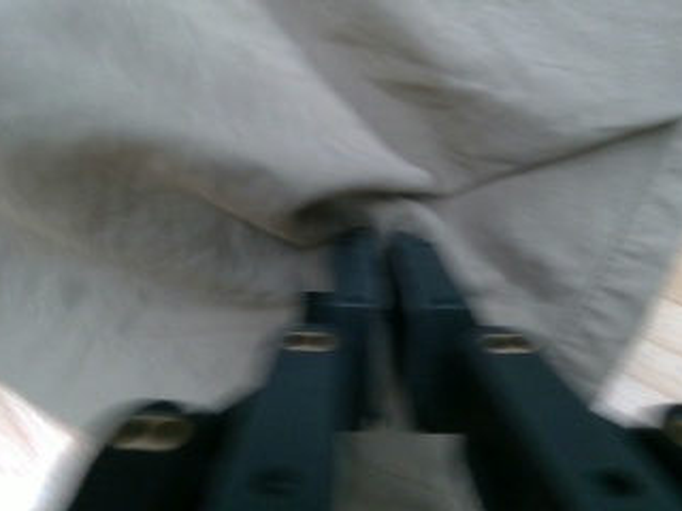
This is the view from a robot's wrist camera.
> Given point (318,122) and point (303,384), return the one closer to the camera.
point (303,384)
> Between the tan fabric at pixel (156,137) and point (303,384), what's the distance, in millimeters?
81
> Range to the tan fabric at pixel (156,137), in millimeters?
114
> Find the distance between point (467,184) and the camera. In millimeters, please.
123
